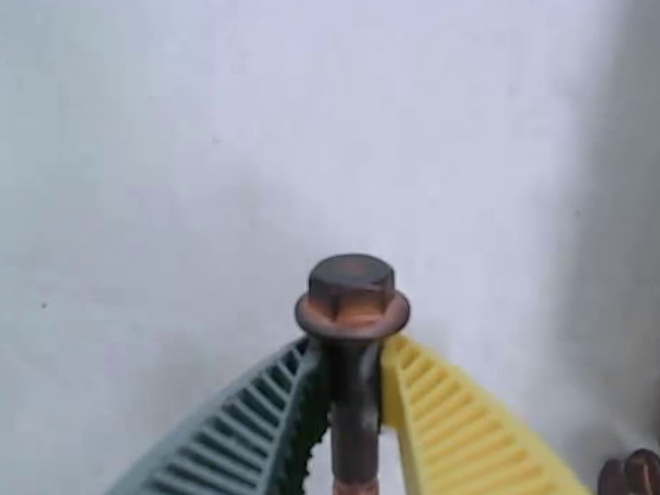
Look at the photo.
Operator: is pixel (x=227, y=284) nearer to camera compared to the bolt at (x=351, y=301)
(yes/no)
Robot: no
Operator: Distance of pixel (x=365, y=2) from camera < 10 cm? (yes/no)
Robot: no
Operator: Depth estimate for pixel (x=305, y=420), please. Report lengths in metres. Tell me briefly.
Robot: The distance from the camera to pixel (x=305, y=420) is 0.110 m.
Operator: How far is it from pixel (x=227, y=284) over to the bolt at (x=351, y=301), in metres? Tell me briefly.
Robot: Pixel (x=227, y=284) and the bolt at (x=351, y=301) are 0.068 m apart.
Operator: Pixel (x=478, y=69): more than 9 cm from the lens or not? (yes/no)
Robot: yes
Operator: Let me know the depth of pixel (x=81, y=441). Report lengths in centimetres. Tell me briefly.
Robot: From the viewpoint of this photo, pixel (x=81, y=441) is 17.2 cm away.
